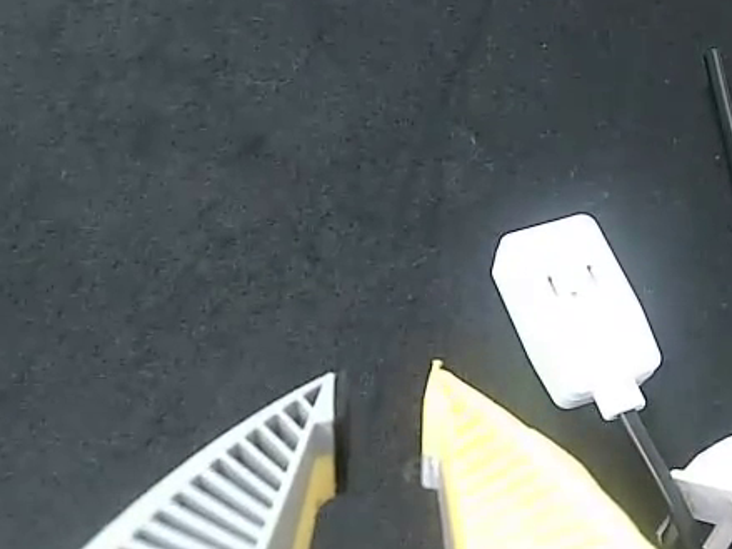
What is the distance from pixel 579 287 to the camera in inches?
8.09

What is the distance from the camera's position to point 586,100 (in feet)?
0.850

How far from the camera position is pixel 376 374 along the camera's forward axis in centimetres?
21.5

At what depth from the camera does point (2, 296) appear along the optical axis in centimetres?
22.8

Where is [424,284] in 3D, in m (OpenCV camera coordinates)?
(0.018, 0.003, 0.228)

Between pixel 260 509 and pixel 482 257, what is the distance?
0.492ft

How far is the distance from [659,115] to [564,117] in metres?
0.032

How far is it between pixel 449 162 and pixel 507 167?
19mm

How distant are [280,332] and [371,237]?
0.135ft

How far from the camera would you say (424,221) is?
238mm

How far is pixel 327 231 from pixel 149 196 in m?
0.058

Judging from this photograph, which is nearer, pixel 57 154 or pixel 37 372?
pixel 37 372

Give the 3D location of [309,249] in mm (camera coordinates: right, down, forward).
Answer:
(-17, -8, 233)

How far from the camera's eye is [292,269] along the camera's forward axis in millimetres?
230

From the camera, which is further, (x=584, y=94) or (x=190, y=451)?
(x=584, y=94)

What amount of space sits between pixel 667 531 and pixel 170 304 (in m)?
0.150

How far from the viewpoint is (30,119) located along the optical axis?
257 mm

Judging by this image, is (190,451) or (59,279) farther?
(59,279)

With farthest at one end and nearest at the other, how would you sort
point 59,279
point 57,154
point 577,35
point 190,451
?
point 577,35 → point 57,154 → point 59,279 → point 190,451

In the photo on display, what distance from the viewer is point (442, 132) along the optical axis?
253 millimetres

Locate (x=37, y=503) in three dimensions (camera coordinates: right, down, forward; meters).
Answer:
(-0.085, 0.059, 0.200)

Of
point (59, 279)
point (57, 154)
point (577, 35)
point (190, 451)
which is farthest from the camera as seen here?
point (577, 35)

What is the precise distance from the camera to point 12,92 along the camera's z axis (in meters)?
0.263
